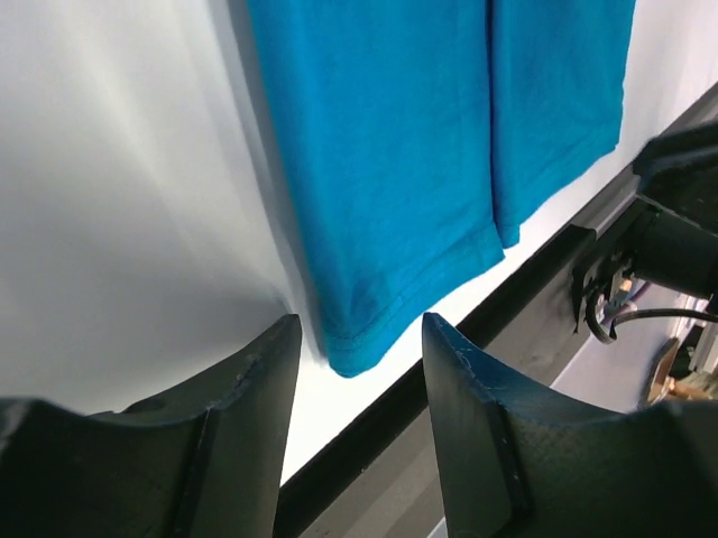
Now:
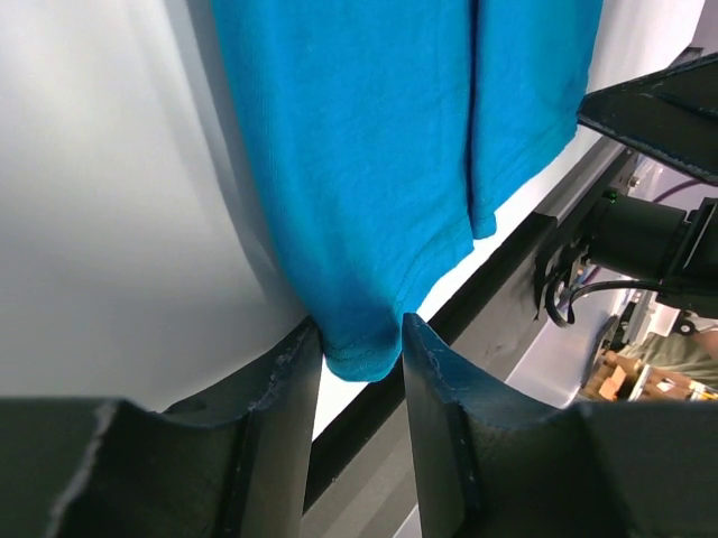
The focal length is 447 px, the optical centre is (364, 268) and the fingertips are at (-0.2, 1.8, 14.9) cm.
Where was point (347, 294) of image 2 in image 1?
[356, 287]
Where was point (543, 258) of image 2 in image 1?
[580, 269]
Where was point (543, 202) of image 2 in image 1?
[580, 214]
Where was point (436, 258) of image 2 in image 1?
[460, 262]
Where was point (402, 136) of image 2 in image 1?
[419, 149]
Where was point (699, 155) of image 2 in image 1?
out of view
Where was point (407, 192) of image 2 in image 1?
[429, 199]
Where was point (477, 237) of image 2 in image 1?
[506, 245]
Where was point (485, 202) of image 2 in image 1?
[510, 210]
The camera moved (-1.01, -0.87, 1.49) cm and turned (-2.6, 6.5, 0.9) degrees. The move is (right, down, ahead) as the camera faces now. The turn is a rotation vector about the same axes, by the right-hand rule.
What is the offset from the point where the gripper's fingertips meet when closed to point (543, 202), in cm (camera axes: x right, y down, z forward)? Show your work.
In image 1: (580, 214)
Lens distortion: small
Without the rotation = (580, 214) rotated by (2.6, -6.5, -0.9) degrees = (521, 193)
Parallax in x = 521 - 543 = -22 px
Pixels from centre = 521 - 364 = 157 px
Depth = (focal length * move right - pixels from centre * move ahead) / parallax = (447 * (-1.01) - 157 * 1.49) / (-22) = (-451.47 - 233.93) / (-22) = -685.4 / (-22) = 31.2 cm
Right of the camera = (x - centre x) * depth / focal length = (543 - 364) * 31.2 / 447 = 12.5 cm
Down from the camera = (y - centre y) * depth / focal length = (202 - 268) * 31.2 / 447 = -4.6 cm
Offset = (right, down, depth) - fingertips = (12.5, -4.6, 31.2) - (-0.2, 1.8, 14.9) = (12.7, -6.4, 16.3) cm
Between the fingers? no
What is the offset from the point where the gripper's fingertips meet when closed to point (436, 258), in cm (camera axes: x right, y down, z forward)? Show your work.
In image 1: (460, 262)
Lens distortion: small
Without the rotation = (460, 262) rotated by (2.6, -6.5, -0.9) degrees = (408, 241)
Parallax in x = 408 - 436 = -28 px
Pixels from centre = 408 - 364 = 44 px
Depth = (focal length * move right - pixels from centre * move ahead) / parallax = (447 * (-1.01) - 44 * 1.49) / (-28) = (-451.47 - 65.56) / (-28) = -517.03 / (-28) = 18.5 cm
Right of the camera = (x - centre x) * depth / focal length = (436 - 364) * 18.5 / 447 = 3.0 cm
Down from the camera = (y - centre y) * depth / focal length = (258 - 268) * 18.5 / 447 = -0.4 cm
Offset = (right, down, depth) - fingertips = (3.0, -0.4, 18.5) - (-0.2, 1.8, 14.9) = (3.2, -2.2, 3.6) cm
Between the fingers? no
